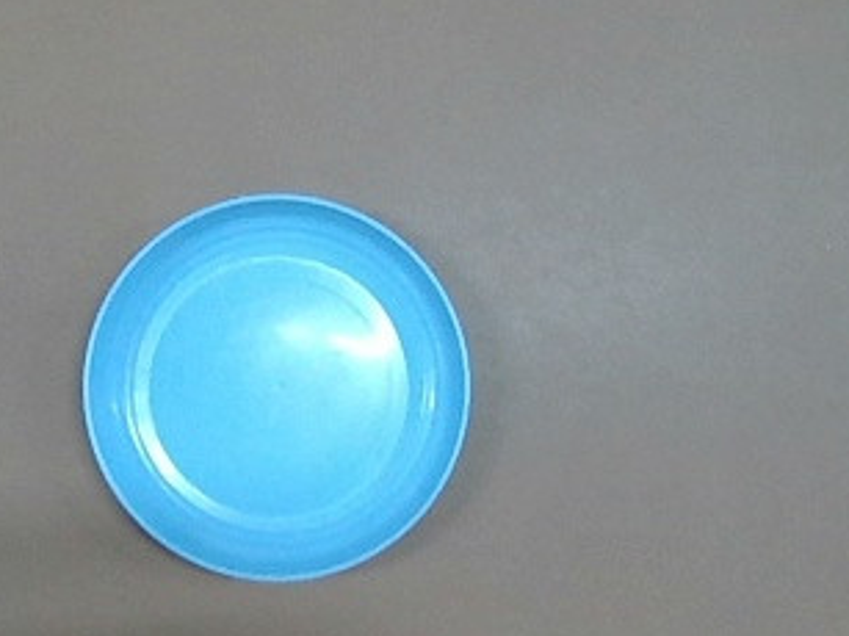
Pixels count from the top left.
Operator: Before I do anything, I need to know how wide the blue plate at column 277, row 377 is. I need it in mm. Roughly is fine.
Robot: 198 mm.
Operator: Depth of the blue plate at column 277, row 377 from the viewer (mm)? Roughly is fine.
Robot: 567 mm.
